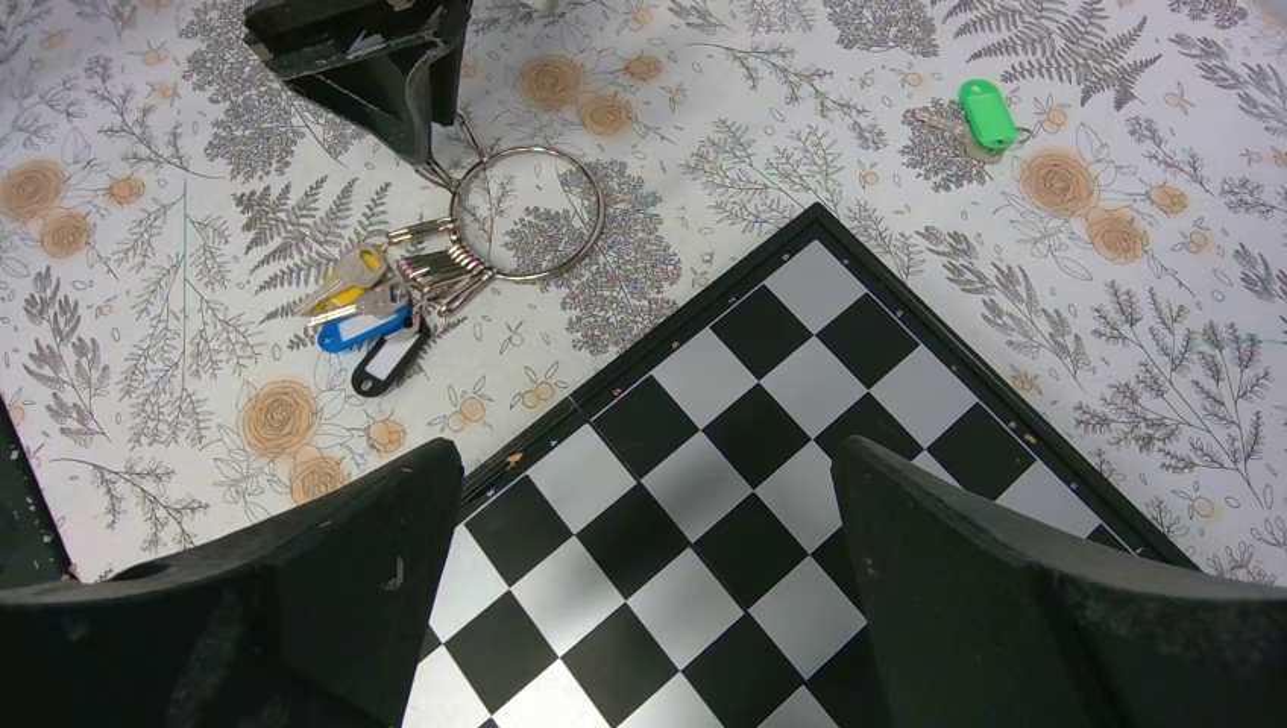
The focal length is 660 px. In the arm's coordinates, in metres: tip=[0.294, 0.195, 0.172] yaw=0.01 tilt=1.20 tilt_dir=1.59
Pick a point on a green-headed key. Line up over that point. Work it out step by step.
Green-headed key: at (994, 129)
Where the gripper would land: (661, 518)
Offset right in the picture ≈ 0.184 m
Offset up in the picture ≈ 0.207 m
Picture right, in the arm's axes = (cos(yaw), sin(yaw)) = (cos(0.01), sin(0.01)) = (1.000, 0.010)
Picture up, in the arm's axes = (-sin(yaw), cos(yaw)) = (-0.010, 1.000)
Move = offset right · picture right + offset up · picture up = 0.184 · (1.000, 0.010) + 0.207 · (-0.010, 1.000) = (0.182, 0.209) m
Goal = tip + move = (0.294, 0.195) + (0.182, 0.209) = (0.476, 0.404) m
Distance to move = √(0.182² + 0.209²) = 0.277 m
Lined up before moving (within 0.02 m)? 0.277 ≥ 0.02, so no
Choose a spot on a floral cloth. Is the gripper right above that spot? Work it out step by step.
Floral cloth: at (1091, 257)
Where the gripper would land: (661, 518)
Offset right in the picture ≈ 0.225 m
Offset up in the picture ≈ 0.133 m
Picture right, in the arm's axes = (cos(yaw), sin(yaw)) = (cos(0.01), sin(0.01)) = (1.000, 0.010)
Picture up, in the arm's axes = (-sin(yaw), cos(yaw)) = (-0.010, 1.000)
Move = offset right · picture right + offset up · picture up = 0.225 · (1.000, 0.010) + 0.133 · (-0.010, 1.000) = (0.224, 0.135) m
Goal = tip + move = (0.294, 0.195) + (0.224, 0.135) = (0.518, 0.330) m
Distance to move = √(0.224² + 0.135²) = 0.262 m
Lined up (within 0.02 m)? 0.262 ≥ 0.02, so no
